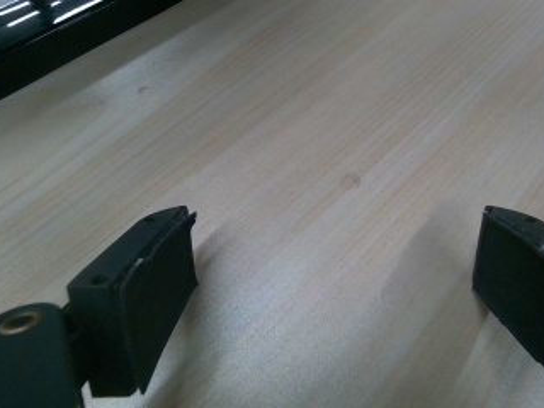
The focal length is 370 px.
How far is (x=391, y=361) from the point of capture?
9.1 cm

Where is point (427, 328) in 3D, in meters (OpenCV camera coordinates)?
(0.041, 0.033, 0.094)

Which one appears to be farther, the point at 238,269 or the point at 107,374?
the point at 238,269

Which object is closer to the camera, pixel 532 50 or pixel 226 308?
pixel 226 308

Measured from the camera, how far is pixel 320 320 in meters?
0.097

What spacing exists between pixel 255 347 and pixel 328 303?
2.2cm

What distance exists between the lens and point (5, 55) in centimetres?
13.7

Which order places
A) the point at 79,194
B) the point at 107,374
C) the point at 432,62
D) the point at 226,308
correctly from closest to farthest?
1. the point at 107,374
2. the point at 226,308
3. the point at 79,194
4. the point at 432,62

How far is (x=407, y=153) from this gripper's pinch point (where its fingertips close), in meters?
0.038

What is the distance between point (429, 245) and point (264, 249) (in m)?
0.048

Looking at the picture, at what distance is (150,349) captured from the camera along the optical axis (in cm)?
7.0

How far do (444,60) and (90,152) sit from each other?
136mm

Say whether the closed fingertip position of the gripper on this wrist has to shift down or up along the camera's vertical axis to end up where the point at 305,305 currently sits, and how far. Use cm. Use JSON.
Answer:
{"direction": "down", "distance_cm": 2.0}

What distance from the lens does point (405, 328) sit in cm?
9.5

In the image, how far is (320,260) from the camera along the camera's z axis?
0.105 m

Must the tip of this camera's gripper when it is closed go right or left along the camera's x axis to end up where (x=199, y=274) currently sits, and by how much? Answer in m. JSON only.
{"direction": "left", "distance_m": 0.038}

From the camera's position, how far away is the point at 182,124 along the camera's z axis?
0.132 meters

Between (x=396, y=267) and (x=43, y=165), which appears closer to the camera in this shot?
(x=396, y=267)

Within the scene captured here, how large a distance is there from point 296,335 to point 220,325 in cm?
2.0

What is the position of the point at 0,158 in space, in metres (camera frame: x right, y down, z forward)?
(-0.090, -0.015, 0.129)

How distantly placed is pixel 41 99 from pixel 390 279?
0.138 m

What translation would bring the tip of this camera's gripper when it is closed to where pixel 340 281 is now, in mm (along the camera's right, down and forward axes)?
(2, 14, -10)

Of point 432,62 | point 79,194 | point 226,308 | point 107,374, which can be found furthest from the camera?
point 432,62

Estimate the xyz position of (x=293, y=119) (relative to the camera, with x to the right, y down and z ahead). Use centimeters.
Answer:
(0.8, -3.0, 13.1)

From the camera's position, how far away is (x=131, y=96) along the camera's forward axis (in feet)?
0.461

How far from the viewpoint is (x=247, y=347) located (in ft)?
0.313

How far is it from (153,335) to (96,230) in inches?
2.18
